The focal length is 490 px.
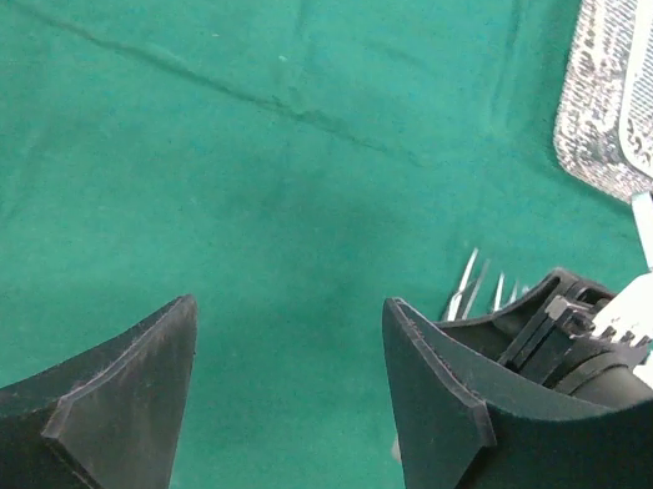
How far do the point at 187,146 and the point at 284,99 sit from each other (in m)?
0.072

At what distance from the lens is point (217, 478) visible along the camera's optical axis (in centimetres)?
30.3

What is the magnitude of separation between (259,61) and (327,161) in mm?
78

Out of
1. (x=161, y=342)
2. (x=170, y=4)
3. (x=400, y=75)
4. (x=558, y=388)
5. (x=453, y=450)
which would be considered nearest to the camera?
(x=453, y=450)

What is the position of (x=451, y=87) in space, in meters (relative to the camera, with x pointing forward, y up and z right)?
(0.379, 0.121, 0.096)

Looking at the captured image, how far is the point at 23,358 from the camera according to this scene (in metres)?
0.257

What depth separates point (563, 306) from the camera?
196 mm

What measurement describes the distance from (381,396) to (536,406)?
29.7 cm

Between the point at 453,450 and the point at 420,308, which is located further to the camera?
the point at 420,308

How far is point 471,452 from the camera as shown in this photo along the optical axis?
2.70 inches

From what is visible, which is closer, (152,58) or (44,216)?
(44,216)

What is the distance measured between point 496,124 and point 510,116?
1.7 centimetres

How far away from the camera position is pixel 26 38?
0.258 metres

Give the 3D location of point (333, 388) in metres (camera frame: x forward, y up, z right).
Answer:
(0.337, -0.099, 0.005)

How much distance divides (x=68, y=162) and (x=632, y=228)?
0.480 meters

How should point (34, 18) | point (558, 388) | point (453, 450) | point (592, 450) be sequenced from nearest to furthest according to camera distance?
point (592, 450)
point (453, 450)
point (558, 388)
point (34, 18)

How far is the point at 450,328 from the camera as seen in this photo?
269 mm

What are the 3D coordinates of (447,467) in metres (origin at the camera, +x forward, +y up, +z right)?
(0.080, -0.037, 0.020)

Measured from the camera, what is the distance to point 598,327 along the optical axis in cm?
20.0

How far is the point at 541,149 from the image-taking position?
419mm

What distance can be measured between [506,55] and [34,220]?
366 millimetres

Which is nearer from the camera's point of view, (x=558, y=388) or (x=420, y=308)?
(x=558, y=388)

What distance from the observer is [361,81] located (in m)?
0.345
